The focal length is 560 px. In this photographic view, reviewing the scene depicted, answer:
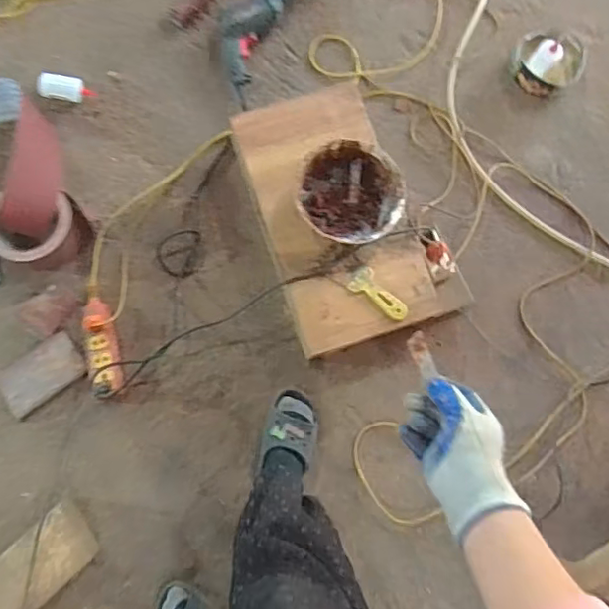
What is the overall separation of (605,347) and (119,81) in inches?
49.71

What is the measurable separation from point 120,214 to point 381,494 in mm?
820

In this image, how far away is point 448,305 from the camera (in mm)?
1246

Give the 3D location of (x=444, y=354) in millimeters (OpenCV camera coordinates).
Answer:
(306, 106, 1282)

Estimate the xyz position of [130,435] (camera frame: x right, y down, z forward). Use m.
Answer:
(-0.370, 0.275, 1.200)

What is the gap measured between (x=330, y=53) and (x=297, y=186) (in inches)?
17.57

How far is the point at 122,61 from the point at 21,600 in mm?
1160

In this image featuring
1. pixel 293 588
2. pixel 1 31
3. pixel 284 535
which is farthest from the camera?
pixel 1 31

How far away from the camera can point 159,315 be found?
121.6cm

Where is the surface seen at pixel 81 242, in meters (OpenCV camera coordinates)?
(-0.479, -0.134, 1.177)

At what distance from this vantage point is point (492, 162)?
50.41 inches

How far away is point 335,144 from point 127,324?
1.901ft

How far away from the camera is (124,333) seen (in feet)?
3.93

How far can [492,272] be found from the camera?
4.155 ft

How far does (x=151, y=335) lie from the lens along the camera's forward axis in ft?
3.97

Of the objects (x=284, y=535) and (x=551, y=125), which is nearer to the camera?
(x=284, y=535)

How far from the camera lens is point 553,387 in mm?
1258

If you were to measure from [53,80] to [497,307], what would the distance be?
3.657 ft

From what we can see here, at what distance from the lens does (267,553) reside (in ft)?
2.76

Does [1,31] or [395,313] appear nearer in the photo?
[395,313]

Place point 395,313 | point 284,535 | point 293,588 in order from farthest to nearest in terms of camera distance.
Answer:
point 395,313 > point 284,535 > point 293,588

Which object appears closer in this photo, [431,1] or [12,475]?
[12,475]

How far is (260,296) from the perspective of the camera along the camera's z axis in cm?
123.3
